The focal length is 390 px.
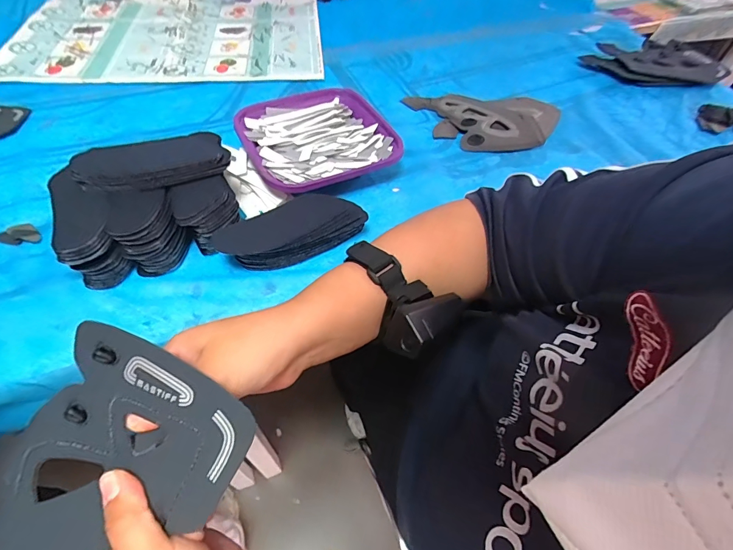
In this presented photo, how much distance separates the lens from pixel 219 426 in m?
0.21

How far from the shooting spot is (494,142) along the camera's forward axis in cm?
57.4

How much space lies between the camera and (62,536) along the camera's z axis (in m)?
0.20

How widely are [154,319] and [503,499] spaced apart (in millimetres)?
335

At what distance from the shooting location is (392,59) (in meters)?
0.75

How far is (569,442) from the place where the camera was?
252 millimetres

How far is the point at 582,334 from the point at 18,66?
36.15 inches

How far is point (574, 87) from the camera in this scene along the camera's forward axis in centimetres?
71.3

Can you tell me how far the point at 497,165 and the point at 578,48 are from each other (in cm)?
49.3

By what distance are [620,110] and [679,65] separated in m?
0.23

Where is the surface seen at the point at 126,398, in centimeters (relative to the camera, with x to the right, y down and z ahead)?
(-13.6, 7.0, 22.1)

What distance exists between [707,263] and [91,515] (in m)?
0.35

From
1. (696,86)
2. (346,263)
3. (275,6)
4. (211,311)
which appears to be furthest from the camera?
(275,6)

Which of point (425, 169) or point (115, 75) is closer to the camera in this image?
point (425, 169)

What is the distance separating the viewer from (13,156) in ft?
1.69

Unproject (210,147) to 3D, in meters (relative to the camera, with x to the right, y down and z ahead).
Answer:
(-0.167, -0.137, 0.417)

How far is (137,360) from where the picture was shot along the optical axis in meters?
0.22

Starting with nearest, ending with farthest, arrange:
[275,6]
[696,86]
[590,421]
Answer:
[590,421] < [696,86] < [275,6]

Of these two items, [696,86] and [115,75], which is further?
[696,86]

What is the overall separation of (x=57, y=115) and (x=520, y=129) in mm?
691

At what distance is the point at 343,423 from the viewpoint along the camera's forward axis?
1.04 m

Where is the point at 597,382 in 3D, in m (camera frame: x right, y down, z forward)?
(0.147, 0.069, 0.248)

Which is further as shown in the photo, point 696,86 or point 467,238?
point 696,86
